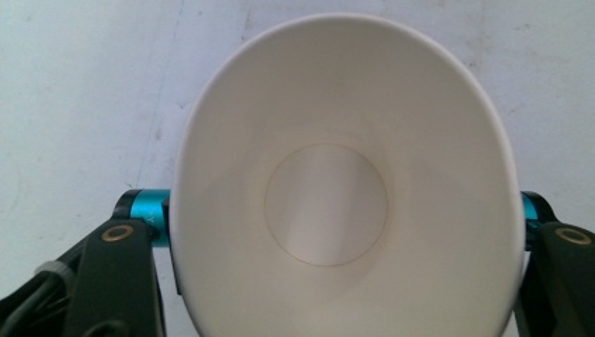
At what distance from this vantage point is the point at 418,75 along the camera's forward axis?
8.0 cm

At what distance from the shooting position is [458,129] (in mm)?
80

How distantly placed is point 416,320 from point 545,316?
0.094ft

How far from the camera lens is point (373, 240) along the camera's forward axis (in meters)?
0.12

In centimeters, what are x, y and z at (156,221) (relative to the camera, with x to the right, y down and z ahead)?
(-3.7, 1.4, 7.9)

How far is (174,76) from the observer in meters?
0.16

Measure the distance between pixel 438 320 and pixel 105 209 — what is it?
0.504 feet

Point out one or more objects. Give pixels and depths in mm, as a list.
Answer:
- white foam board [84, 106]: 162 mm

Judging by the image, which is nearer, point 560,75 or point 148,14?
point 560,75

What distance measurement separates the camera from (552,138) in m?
0.14

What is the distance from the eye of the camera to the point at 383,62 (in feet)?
0.27

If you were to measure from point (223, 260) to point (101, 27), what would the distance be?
0.16 m

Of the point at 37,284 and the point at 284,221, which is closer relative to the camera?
the point at 37,284

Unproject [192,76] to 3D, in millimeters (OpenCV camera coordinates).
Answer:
(-55, -48, 160)

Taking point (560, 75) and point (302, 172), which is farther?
point (560, 75)

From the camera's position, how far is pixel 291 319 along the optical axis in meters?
0.09

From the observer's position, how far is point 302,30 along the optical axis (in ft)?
0.26

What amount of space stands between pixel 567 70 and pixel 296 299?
16.6cm
